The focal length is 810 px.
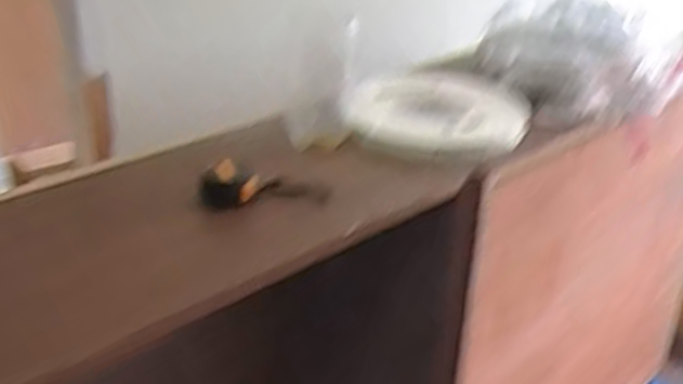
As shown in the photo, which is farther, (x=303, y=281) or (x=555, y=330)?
(x=555, y=330)

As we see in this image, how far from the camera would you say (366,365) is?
1342mm

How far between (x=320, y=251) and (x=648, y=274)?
3.302 feet

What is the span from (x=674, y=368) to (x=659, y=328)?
22.79 inches

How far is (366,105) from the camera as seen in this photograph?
1.203m

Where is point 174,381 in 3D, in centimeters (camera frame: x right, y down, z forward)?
(-24.7, 28.0, 120.2)

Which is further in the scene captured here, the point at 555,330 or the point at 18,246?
the point at 555,330

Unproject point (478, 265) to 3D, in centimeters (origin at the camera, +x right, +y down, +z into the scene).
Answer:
(18.9, 10.1, 111.3)

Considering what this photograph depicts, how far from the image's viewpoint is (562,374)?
150.5cm

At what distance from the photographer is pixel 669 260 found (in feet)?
5.517

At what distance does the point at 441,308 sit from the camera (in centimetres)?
129.2

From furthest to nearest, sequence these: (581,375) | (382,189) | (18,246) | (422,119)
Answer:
(581,375) → (422,119) → (382,189) → (18,246)

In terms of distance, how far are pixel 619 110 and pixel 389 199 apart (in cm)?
48.2

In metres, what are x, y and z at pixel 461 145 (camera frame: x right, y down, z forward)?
(0.166, -0.064, 1.116)

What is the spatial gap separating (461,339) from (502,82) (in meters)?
0.424

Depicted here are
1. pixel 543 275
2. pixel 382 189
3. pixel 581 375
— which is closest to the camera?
pixel 382 189

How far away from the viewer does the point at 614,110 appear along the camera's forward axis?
1.242 metres

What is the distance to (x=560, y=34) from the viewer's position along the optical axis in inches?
58.77

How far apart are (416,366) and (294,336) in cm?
23.3

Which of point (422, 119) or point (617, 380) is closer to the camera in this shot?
point (422, 119)

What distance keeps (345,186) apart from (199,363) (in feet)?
1.305

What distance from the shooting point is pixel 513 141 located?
1138mm

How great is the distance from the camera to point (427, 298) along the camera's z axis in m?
1.276
